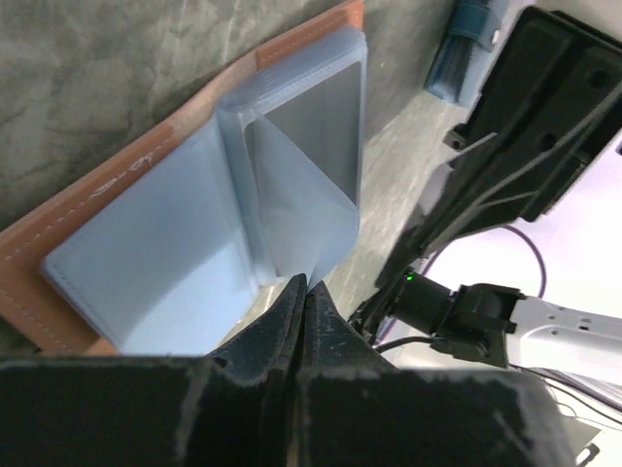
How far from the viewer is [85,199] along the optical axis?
0.102 m

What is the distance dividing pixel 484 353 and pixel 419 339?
0.252 feet

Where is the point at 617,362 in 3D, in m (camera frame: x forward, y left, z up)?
(0.369, -0.281, -0.118)

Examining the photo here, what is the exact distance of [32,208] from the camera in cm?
9.9

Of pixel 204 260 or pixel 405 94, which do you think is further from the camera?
pixel 405 94

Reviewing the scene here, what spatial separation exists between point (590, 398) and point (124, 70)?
854 mm

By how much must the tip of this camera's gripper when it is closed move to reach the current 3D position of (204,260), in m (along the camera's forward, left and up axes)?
(0.000, 0.037, 0.009)

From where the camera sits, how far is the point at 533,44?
0.193 metres

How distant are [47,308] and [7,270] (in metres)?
0.016

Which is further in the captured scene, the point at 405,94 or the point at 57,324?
the point at 405,94

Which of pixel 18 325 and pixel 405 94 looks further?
pixel 405 94

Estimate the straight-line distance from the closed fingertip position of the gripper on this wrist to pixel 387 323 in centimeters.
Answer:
38.8

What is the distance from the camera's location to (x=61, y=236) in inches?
3.97

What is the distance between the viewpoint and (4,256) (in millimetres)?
91

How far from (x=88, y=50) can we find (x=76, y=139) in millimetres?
21

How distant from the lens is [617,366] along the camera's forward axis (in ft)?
1.217

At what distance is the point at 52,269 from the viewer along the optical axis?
0.325ft

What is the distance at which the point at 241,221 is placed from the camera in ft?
0.525

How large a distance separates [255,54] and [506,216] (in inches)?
6.90

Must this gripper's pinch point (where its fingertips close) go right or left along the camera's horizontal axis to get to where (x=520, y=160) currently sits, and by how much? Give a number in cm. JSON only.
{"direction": "right", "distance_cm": 10.3}

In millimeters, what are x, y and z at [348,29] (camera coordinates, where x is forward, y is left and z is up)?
(160, -15, 78)

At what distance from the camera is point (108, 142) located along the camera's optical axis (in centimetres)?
10.9

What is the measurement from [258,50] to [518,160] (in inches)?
5.39

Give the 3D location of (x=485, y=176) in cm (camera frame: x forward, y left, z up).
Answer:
(20.7, -8.8, 2.8)

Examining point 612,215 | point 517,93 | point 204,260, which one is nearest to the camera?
point 204,260

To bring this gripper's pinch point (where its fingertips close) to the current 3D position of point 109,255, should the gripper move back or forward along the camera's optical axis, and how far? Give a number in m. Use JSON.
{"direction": "back", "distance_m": 0.037}

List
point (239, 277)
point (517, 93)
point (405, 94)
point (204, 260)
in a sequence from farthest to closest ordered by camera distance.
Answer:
point (405, 94) → point (517, 93) → point (239, 277) → point (204, 260)
